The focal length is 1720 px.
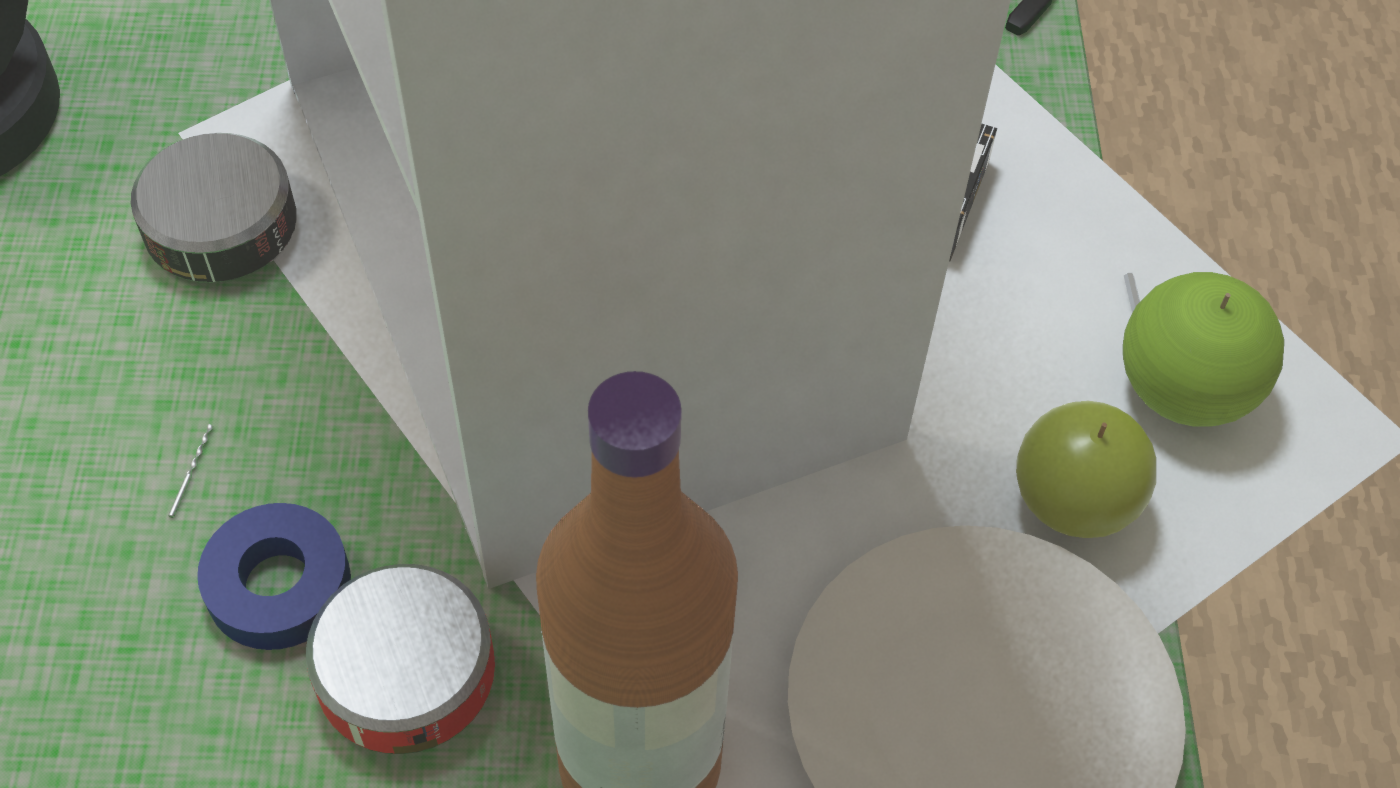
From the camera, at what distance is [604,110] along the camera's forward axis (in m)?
0.60

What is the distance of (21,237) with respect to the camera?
0.96m

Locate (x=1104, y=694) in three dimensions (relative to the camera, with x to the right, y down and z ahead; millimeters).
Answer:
(192, 143, 818)

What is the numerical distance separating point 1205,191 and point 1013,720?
1.50 m

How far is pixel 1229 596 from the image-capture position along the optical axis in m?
1.86

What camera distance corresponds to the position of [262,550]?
848 millimetres

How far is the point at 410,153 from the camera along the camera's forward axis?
1.910ft

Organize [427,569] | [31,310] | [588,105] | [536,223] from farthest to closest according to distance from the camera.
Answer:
[31,310]
[427,569]
[536,223]
[588,105]

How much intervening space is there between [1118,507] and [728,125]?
314 millimetres

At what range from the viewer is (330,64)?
1.02 m

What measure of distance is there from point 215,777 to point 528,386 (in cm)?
24.7

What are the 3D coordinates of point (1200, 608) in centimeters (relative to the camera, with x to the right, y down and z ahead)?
(53.9, 23.1, 185.2)

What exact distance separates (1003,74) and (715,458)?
357 millimetres

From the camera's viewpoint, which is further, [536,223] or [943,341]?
[943,341]

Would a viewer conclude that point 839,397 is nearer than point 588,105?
No

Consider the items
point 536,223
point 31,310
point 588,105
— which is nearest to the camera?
point 588,105

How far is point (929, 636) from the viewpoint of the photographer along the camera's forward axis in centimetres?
83.6

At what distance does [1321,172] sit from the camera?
7.202 ft

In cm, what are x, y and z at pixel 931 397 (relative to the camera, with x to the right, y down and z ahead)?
(12.3, 0.2, 91.7)

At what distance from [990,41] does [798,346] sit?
0.18 meters

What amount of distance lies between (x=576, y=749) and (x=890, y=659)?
18.2cm

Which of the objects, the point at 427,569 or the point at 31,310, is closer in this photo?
the point at 427,569

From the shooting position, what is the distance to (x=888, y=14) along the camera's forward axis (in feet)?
2.03
